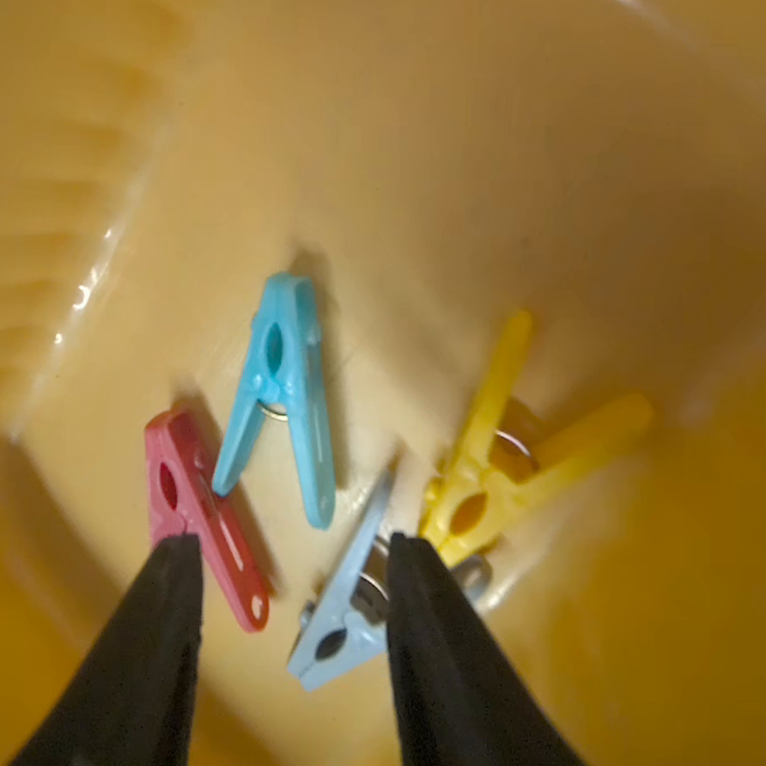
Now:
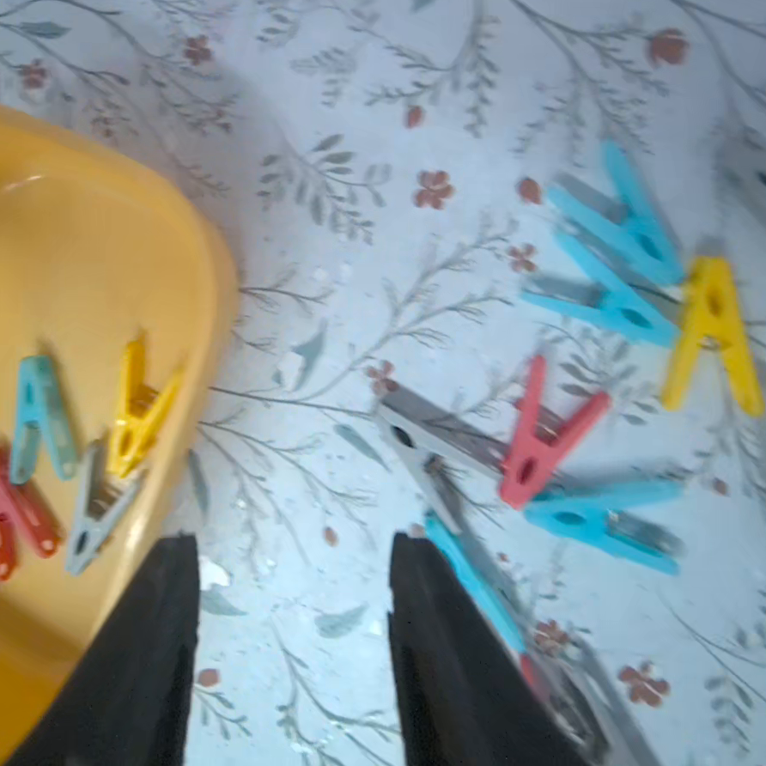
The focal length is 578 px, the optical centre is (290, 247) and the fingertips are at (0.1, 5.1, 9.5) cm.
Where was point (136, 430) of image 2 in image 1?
[496, 497]
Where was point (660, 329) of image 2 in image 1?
out of view
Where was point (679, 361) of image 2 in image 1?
out of view
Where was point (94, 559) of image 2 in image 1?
[347, 676]
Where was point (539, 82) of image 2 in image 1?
out of view
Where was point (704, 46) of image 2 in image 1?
out of view
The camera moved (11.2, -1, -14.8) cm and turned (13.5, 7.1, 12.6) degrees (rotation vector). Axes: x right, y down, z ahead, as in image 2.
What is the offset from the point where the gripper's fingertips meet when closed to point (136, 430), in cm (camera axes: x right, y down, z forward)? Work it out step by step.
In image 1: (496, 497)
Lens distortion: small
Corrected for the turn = (496, 497) rotated by (-13.5, -7.1, -12.6) degrees = (508, 612)
Parallax in x = 508 - 136 = 372 px
Pixels from centre = 508 - 290 = 218 px
Depth = (focal length · move right - pixels from centre · move ahead) / parallax = (578 · 11.2 - 218 · (-14.8)) / 372 = (6473.6 - (-3226.4)) / 372 = 9700 / 372 = 26.1 cm
Right of the camera ≈ -7.0 cm
Down from the camera ≈ 7.7 cm
Offset = (right, down, depth) - fingertips = (-7.0, 7.7, 26.1) - (0.1, 5.1, 9.5) = (-7.1, 2.6, 16.6) cm
Is that point where the fingertips would close? no
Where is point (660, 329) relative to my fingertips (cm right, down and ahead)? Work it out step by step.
In image 1: out of view, so can't triangulate
Depth ≈ 21.9 cm
Right of the camera ≈ 14.1 cm
Down from the camera ≈ 2.9 cm
Offset = (right, down, depth) - fingertips = (14.1, 2.9, 21.9) - (0.1, 5.1, 9.5) = (14.0, -2.2, 12.4) cm
Is that point where the fingertips would close? no
